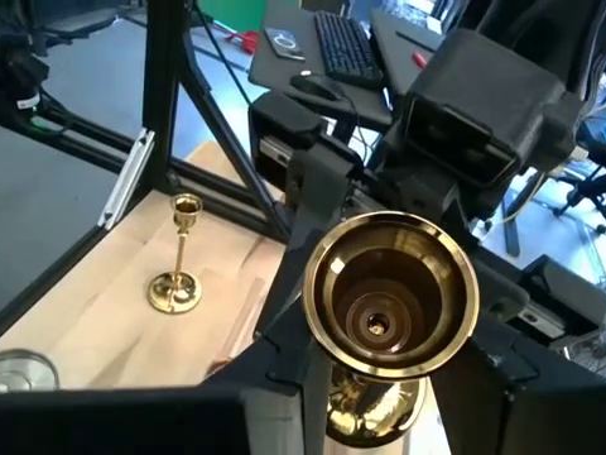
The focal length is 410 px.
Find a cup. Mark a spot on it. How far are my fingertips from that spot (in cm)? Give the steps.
Where the fingertips would meet: at (383, 296), depth ≈ 10.9 cm
Cup: at (393, 297), depth ≈ 9.6 cm
Forward = object depth - fingertip depth = 9.6 - 10.9 = -1.3 cm
Right of the fingertips ≈ 0.1 cm
Down from the fingertips ≈ -0.2 cm
Distance = sqrt(forward^2 + right^2 + down^2) = sqrt((-1.3)^2 + 0.1^2 + (-0.2)^2) = 1.3 cm
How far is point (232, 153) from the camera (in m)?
0.589
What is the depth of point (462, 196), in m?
0.189
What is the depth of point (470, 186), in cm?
18.0
